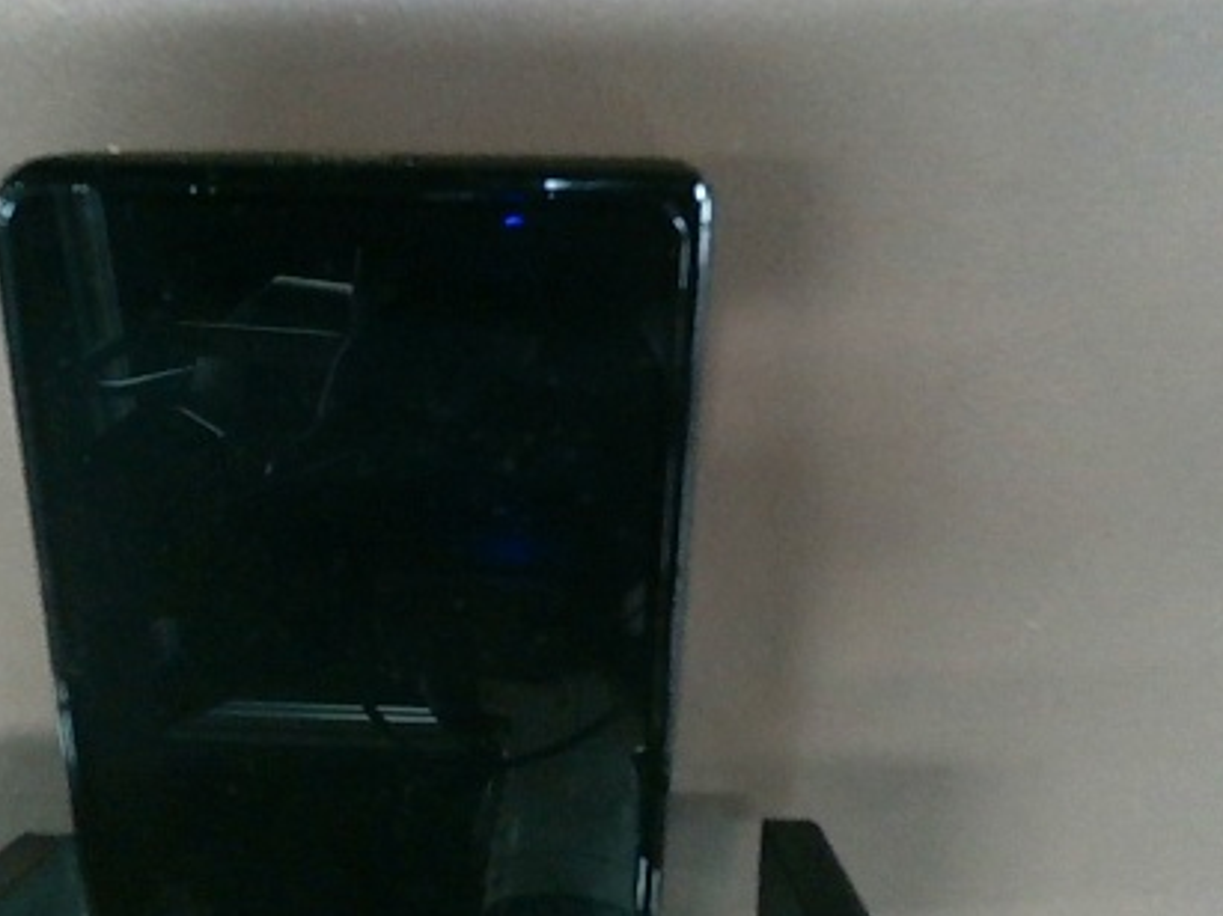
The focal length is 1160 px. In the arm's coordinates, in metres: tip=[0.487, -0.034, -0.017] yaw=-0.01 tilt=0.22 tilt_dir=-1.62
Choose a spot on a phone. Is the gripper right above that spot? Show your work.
Phone: pixel (358, 408)
Where the gripper would land: (431, 845)
Error right in the image: about -0.003 m
Error up in the image: about 0.075 m
Image right, in the arm's axes = (cos(yaw), sin(yaw)) = (cos(-0.01), sin(-0.01)) = (1.000, -0.010)
Image up, in the arm's axes = (-sin(yaw), cos(yaw)) = (0.010, 1.000)
Move = error right * image right + error up * image up = -0.003 * (1.000, -0.010) + 0.075 * (0.010, 1.000) = (-0.002, 0.075) m
Target = tip + move = (0.487, -0.034) + (-0.002, 0.075) = (0.485, 0.041) m
Length of the move = sqrt((-0.002)^2 + 0.075^2) = 0.075 m
Lined up (within 0.02 m)? 0.075 >= 0.02, so no
